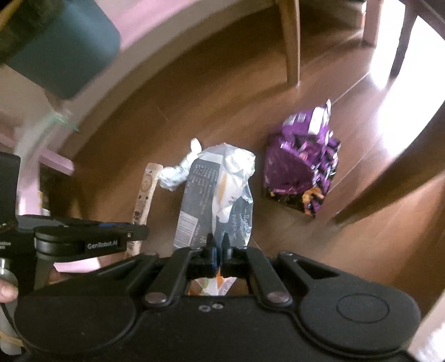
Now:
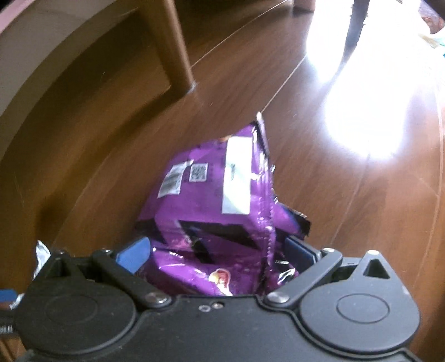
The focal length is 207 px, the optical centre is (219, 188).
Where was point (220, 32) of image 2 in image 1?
[315, 51]
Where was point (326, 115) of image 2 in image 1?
[366, 113]
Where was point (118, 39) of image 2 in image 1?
[242, 34]
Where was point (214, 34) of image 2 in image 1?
[311, 51]
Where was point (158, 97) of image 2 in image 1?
[279, 83]
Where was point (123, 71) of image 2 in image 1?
[252, 59]
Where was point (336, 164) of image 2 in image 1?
[366, 137]
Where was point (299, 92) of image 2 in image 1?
[354, 98]
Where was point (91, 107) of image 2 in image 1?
[231, 77]
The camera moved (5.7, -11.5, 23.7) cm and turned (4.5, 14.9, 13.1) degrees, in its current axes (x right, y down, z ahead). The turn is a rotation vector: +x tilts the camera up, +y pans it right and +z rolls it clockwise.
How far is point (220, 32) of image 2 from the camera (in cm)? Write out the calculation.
In image 1: (315, 51)
Lens distortion: too large to triangulate
Estimated depth ≈ 31.3 cm
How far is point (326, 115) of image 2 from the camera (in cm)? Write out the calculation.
In image 1: (366, 113)
Lens distortion: too large to triangulate
Estimated depth ≈ 23.1 cm
